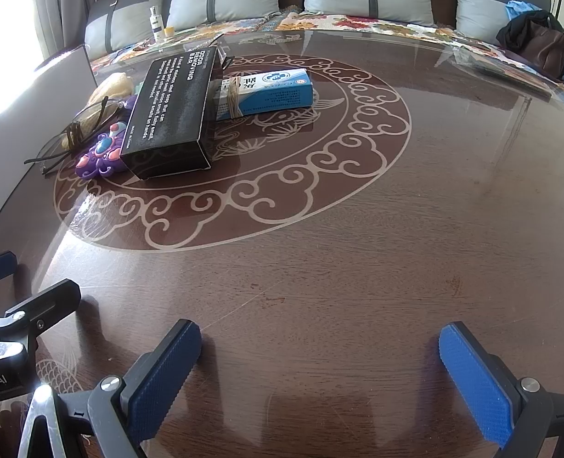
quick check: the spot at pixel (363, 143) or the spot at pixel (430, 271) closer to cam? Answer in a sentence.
The spot at pixel (430, 271) is nearer the lens.
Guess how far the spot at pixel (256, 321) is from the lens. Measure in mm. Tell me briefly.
Roughly 118 millimetres.
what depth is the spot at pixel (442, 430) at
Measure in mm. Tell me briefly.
Depth: 76 millimetres.
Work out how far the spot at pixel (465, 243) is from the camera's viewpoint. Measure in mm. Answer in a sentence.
I'd estimate 129 millimetres.
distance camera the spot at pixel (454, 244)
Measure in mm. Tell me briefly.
130 millimetres from the camera.
